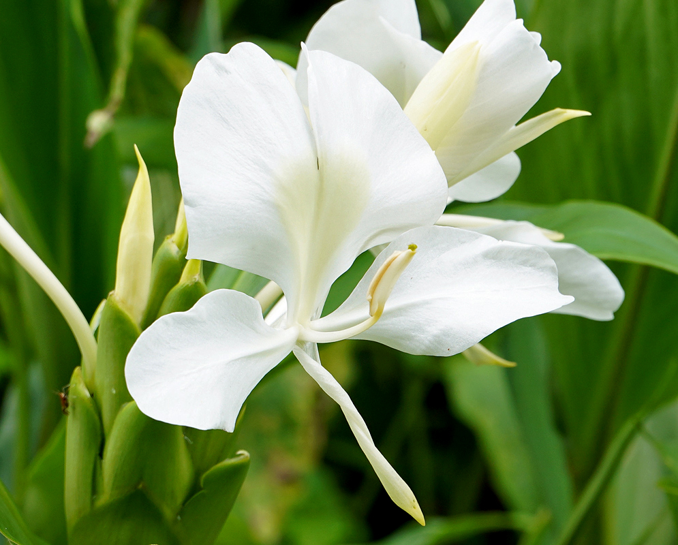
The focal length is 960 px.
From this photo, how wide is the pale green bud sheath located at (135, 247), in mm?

7

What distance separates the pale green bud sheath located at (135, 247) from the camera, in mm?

207

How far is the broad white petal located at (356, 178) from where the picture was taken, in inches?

7.7

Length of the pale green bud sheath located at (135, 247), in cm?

3.7

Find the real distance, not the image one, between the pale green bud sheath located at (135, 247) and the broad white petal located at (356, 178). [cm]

5.1

